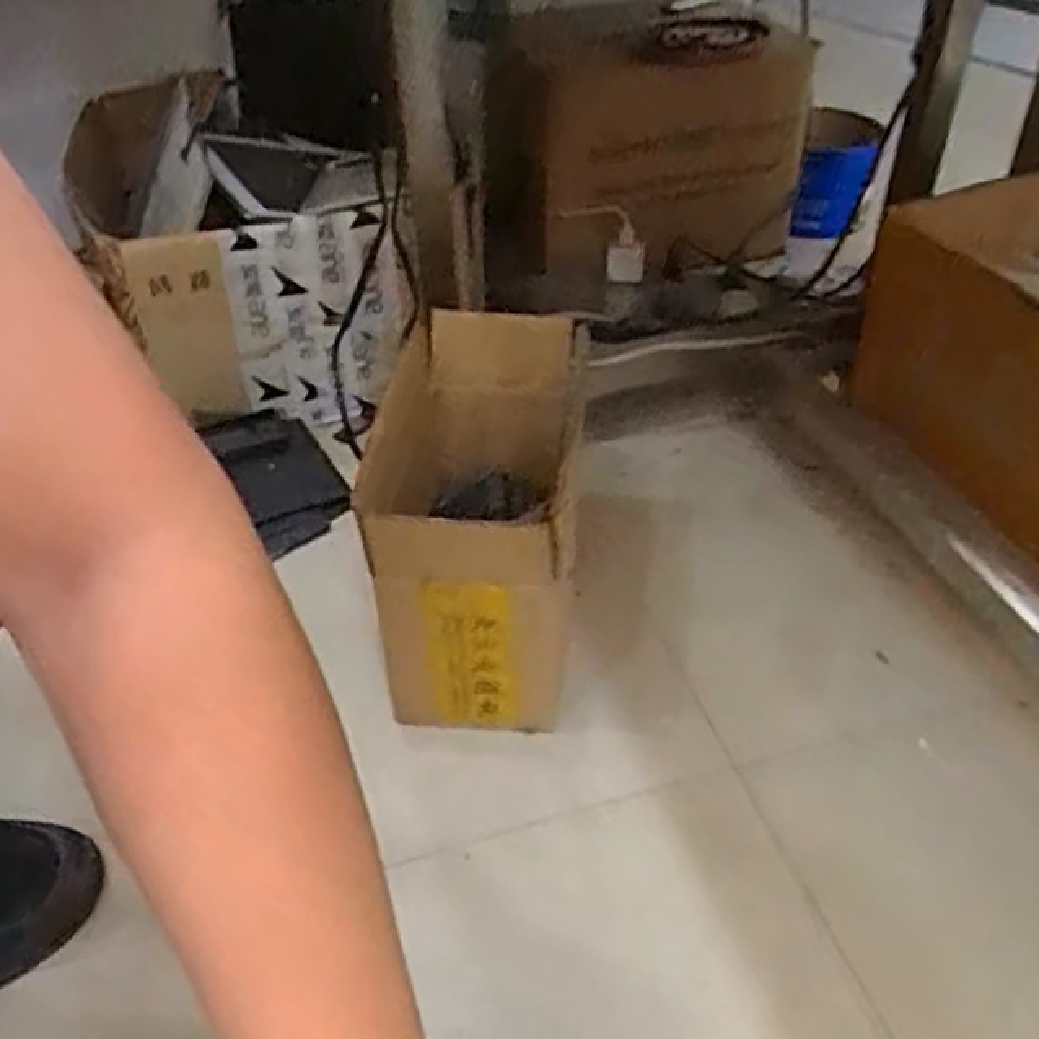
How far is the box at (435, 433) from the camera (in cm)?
70.8
